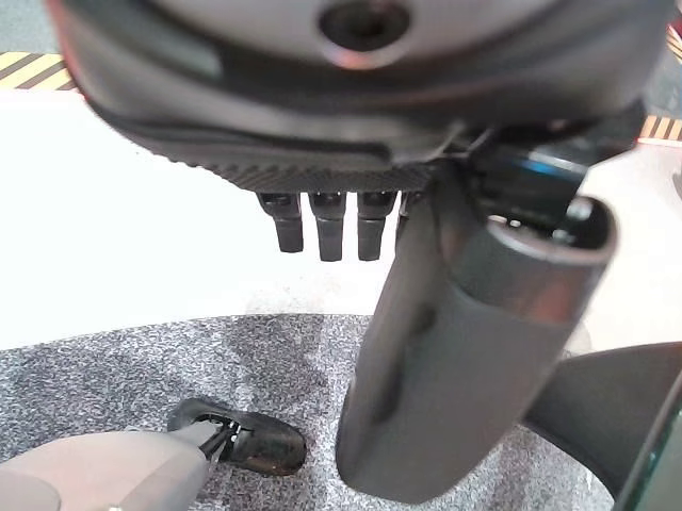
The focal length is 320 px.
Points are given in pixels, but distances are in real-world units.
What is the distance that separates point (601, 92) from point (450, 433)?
0.215 feet

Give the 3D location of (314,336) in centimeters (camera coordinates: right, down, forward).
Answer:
(-6.8, 11.2, 52.2)

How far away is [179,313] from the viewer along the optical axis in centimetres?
48.3

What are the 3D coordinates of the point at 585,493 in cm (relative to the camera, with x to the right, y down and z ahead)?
(42.6, 42.0, 59.2)

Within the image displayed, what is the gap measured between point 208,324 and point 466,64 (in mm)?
518

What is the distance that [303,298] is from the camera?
532mm

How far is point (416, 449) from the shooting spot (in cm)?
7.2

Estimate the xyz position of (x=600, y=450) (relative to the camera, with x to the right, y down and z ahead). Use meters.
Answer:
(0.277, 0.208, 0.363)

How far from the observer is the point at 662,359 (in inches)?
14.27

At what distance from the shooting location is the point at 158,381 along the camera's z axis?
0.46 m

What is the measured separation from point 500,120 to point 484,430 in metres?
0.06

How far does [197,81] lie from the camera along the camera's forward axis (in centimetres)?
4.5

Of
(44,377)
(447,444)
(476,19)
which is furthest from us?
(44,377)

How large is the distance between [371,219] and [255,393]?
41.2 centimetres

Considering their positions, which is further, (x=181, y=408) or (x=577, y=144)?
(x=181, y=408)

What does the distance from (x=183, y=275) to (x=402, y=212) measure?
455 mm

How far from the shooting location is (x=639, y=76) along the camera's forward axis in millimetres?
46

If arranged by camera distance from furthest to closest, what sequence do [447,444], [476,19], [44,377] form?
1. [44,377]
2. [447,444]
3. [476,19]

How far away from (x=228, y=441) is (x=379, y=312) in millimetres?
451

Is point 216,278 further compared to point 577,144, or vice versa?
point 216,278

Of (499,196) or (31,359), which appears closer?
(499,196)

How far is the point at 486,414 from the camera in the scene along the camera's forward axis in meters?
0.06

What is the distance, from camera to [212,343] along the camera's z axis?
0.48 metres
